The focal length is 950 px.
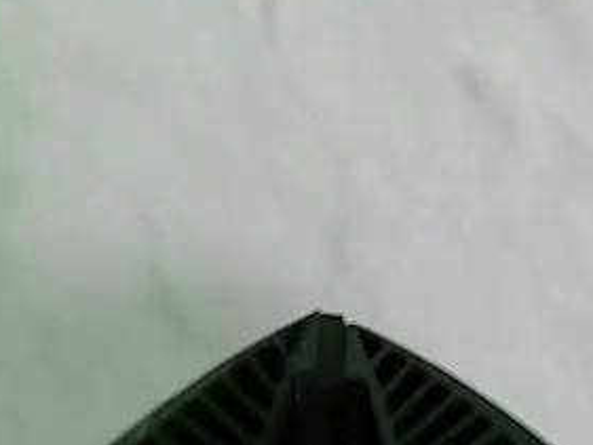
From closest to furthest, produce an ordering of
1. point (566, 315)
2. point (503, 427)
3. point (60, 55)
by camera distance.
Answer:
point (503, 427), point (566, 315), point (60, 55)

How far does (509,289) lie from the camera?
15.0 cm

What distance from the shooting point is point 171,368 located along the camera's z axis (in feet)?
0.524

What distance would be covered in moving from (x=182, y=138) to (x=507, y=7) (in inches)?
2.34

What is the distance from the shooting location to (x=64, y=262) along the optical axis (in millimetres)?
167

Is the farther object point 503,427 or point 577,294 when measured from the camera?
point 577,294

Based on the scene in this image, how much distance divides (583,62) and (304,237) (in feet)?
0.178

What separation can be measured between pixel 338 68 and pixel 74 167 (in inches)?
1.92

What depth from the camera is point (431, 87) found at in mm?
157

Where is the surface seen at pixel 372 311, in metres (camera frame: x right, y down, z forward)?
(0.012, 0.014, 0.154)

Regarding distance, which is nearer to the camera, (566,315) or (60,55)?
(566,315)

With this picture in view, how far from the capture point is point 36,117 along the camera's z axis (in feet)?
0.564

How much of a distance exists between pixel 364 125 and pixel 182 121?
32mm

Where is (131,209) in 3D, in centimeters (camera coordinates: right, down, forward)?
(-2.8, -0.2, 16.6)

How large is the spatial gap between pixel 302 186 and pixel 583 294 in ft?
0.161

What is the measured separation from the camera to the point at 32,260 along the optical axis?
0.168m

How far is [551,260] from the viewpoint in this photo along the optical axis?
149 millimetres

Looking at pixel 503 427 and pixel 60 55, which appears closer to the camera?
pixel 503 427

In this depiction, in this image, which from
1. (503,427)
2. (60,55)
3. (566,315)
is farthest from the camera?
(60,55)

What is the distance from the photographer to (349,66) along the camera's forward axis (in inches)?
6.33

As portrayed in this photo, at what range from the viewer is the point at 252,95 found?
0.164 m

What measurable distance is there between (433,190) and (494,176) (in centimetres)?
1.0

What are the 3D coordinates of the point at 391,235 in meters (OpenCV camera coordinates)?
(0.016, 0.002, 0.155)
